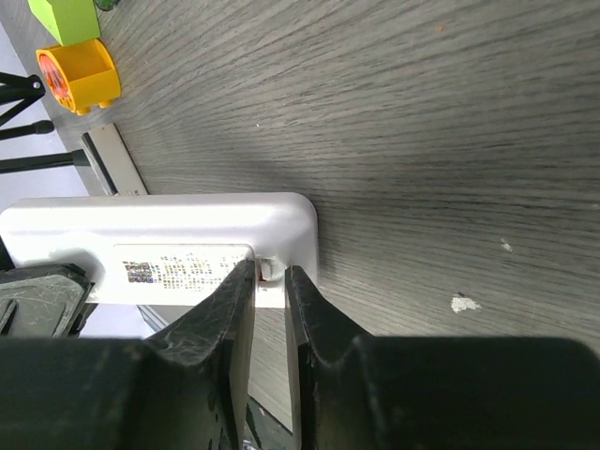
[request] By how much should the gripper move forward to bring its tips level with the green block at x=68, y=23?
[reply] 15.5 cm
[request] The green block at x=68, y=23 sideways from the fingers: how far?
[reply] Left 11.8 cm
